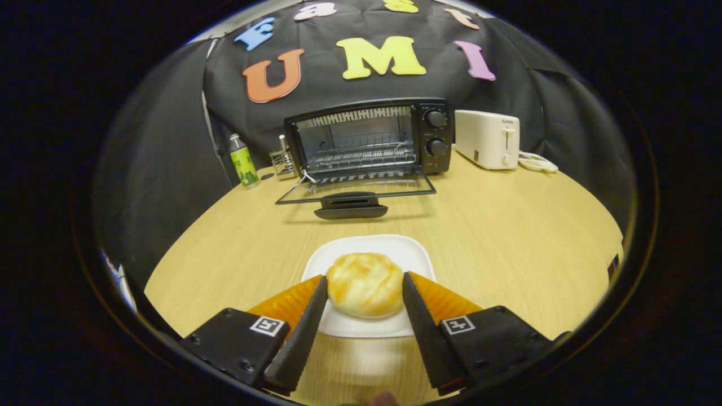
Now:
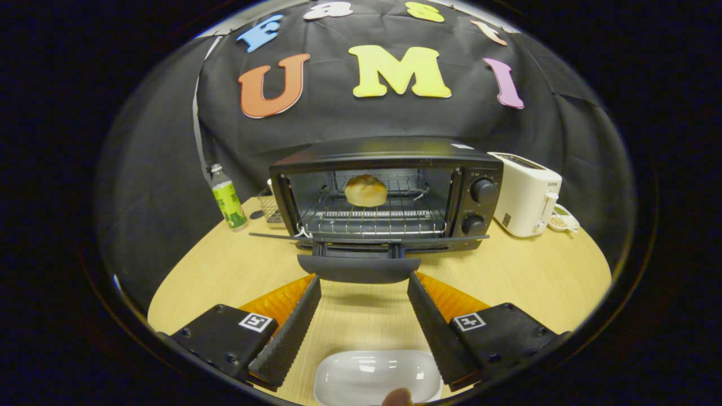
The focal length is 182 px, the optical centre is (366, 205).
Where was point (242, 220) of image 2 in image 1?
[254, 179]
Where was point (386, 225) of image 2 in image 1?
[369, 162]
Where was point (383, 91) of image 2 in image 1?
[368, 73]
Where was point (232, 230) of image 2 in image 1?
[246, 188]
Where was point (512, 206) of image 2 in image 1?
[477, 143]
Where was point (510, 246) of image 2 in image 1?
[486, 178]
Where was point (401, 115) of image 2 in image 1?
[385, 90]
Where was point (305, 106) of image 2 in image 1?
[303, 89]
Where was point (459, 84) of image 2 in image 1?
[433, 63]
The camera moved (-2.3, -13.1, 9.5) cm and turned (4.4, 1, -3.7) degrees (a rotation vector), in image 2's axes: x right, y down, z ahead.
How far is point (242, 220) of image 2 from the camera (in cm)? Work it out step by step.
Same point in image 1: (254, 179)
Lens distortion: too large to triangulate
Depth ≈ 40.1 cm
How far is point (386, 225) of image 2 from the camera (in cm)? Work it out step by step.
Same point in image 1: (369, 162)
Lens distortion: too large to triangulate
Depth ≈ 34.1 cm
